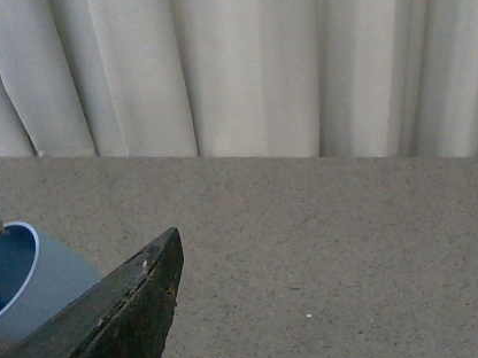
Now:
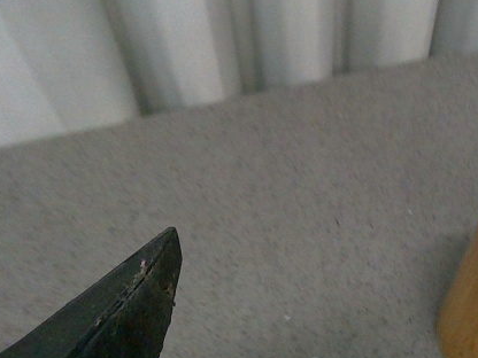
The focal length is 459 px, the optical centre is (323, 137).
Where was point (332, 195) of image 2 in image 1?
[463, 240]
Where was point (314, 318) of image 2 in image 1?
[434, 320]
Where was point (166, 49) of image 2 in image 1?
[352, 108]
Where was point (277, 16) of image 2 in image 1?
[440, 99]
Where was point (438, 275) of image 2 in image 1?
out of view
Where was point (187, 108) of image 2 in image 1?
[356, 157]
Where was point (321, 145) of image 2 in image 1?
[459, 202]
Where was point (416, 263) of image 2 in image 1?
out of view
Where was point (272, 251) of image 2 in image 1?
[408, 266]
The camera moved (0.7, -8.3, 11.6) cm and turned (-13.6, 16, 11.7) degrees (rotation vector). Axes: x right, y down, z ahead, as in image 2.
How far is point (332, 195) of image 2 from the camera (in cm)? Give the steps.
Same point in image 1: (463, 240)
Lens distortion: small
Without the rotation = (463, 240) rotated by (13.6, -16, -11.7) degrees = (336, 112)
Shift in y = 112 − 195 = -83 px
Pixels from centre = 112 − 137 = -25 px
Depth = (focal length × move down − pixels from centre × move ahead) ÷ shift = (459 × (-8.3) − (-25) × 11.6) ÷ (-83) = (-3809.7 − (-290)) ÷ (-83) = -3519.7 ÷ (-83) = 42.4 cm
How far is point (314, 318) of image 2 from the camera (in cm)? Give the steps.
Same point in image 1: (434, 320)
Lens distortion: small
Without the rotation = (434, 320) rotated by (13.6, -16, -11.7) degrees = (322, 188)
Shift in y = 188 − 318 = -130 px
Pixels from centre = 188 − 137 = 51 px
Depth = (focal length × move down − pixels from centre × move ahead) ÷ shift = (459 × (-8.3) − 51 × 11.6) ÷ (-130) = (-3809.7 − 591.6) ÷ (-130) = -4401.3 ÷ (-130) = 33.9 cm
